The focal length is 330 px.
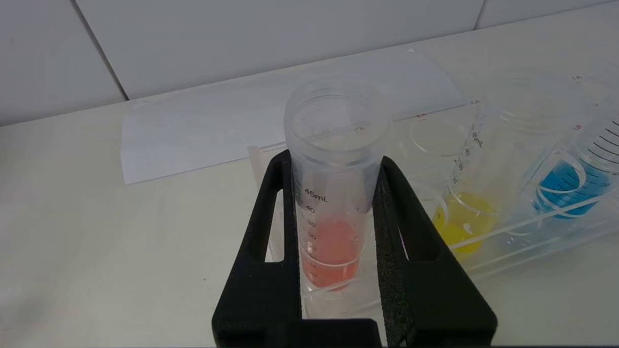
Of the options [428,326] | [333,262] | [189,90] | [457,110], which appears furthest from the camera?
[189,90]

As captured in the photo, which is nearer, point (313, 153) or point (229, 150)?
point (313, 153)

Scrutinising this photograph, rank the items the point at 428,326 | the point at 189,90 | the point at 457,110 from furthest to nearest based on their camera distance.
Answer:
1. the point at 189,90
2. the point at 457,110
3. the point at 428,326

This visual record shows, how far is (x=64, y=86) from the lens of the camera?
11.55 inches

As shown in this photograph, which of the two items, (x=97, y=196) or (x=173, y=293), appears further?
(x=97, y=196)

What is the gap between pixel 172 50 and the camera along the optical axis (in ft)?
0.99

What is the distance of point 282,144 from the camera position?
0.27 m

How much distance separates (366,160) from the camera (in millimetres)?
102

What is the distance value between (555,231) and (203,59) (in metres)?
0.32

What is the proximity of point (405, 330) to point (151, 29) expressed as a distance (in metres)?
0.31

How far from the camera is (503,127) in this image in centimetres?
11.7

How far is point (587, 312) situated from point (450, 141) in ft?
0.47

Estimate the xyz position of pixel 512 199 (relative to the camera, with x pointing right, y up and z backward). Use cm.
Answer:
(9.0, -1.1, -14.6)

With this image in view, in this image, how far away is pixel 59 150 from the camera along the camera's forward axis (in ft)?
0.91

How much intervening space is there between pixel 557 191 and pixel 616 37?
0.33 meters

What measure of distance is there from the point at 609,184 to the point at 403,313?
161 millimetres

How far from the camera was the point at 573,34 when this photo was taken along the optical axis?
377 mm

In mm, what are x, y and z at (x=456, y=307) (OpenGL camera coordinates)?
(30, -27, -67)

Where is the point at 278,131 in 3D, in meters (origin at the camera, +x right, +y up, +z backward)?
(-0.026, 0.037, -0.281)

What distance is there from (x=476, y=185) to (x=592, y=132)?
0.07m

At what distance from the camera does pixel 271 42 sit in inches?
12.81

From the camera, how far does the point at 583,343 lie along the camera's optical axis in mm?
177

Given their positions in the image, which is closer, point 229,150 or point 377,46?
point 229,150
